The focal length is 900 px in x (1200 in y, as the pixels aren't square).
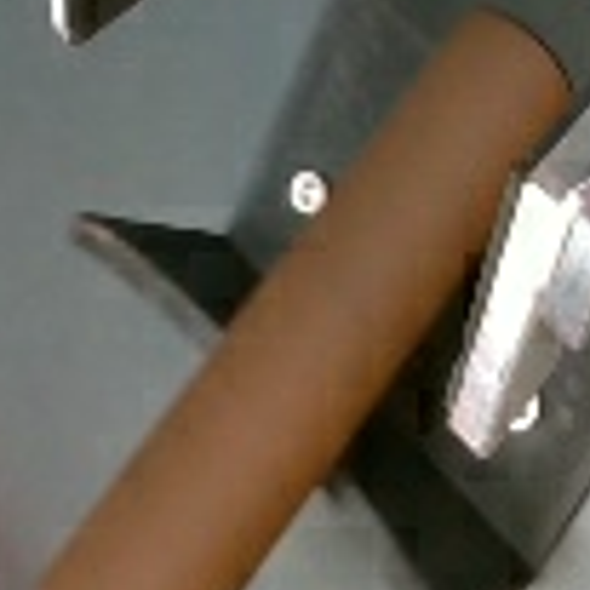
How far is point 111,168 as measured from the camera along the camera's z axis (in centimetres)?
31.3

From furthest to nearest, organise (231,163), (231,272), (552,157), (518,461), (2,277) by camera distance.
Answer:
1. (2,277)
2. (231,163)
3. (231,272)
4. (518,461)
5. (552,157)

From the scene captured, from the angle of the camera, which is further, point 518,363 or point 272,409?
point 272,409

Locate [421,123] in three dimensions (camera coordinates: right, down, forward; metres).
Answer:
(0.029, -0.030, 0.216)

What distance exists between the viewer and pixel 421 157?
21.1 cm

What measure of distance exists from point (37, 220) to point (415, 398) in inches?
6.14

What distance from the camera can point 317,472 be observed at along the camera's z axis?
19.5 centimetres

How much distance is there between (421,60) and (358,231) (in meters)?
0.066

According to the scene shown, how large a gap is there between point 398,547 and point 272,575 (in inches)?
3.64

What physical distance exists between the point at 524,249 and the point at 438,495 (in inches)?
5.02

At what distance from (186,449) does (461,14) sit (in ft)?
0.379

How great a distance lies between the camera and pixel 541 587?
24.4 cm

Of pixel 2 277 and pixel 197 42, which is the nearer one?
pixel 197 42

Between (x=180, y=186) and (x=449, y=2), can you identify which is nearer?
(x=449, y=2)

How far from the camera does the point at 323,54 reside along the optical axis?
0.268 metres

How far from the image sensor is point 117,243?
22.5cm

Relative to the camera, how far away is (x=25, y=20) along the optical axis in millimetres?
333

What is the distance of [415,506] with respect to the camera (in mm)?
219

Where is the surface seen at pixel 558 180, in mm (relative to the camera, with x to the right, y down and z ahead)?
(31, -10, 109)

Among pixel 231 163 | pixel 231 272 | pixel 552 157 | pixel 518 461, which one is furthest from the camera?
pixel 231 163

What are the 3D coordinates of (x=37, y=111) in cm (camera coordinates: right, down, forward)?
(-9.6, -5.1, 32.9)

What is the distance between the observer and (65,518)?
0.321 meters
